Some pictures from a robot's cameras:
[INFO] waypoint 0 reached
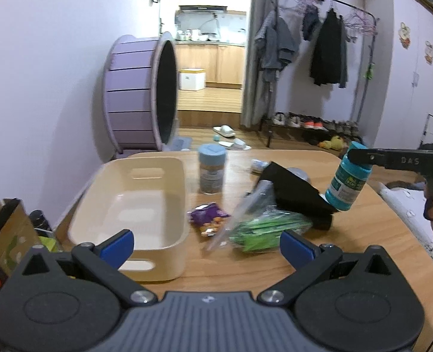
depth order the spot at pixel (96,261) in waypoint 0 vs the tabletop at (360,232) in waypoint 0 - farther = The tabletop at (360,232) in waypoint 0
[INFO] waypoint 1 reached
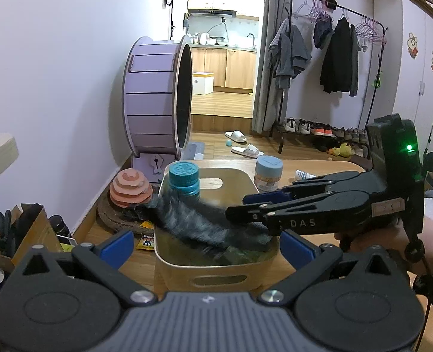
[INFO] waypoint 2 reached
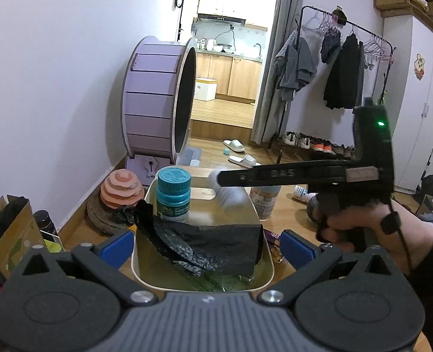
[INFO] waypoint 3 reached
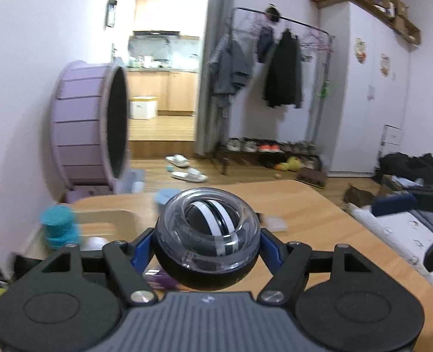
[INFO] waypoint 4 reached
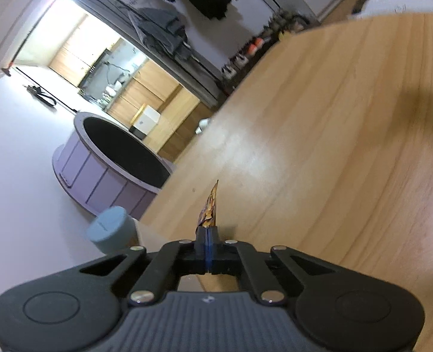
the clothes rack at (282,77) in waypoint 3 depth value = 1.644 m
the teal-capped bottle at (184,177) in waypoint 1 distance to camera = 0.311 m
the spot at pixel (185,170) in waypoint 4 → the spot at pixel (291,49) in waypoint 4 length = 0.305 m
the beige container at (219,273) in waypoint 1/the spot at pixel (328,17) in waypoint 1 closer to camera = The beige container at (219,273) in waypoint 1
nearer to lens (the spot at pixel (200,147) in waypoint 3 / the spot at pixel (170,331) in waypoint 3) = The spot at pixel (170,331) in waypoint 3
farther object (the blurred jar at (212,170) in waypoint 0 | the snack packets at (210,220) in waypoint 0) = The blurred jar
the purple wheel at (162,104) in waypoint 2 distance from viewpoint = 1.009 m
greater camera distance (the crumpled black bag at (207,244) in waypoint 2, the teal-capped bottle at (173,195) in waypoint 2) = The teal-capped bottle
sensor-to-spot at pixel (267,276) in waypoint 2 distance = 0.201 m
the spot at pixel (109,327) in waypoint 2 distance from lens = 0.044 m
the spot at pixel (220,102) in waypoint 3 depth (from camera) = 1.765 m
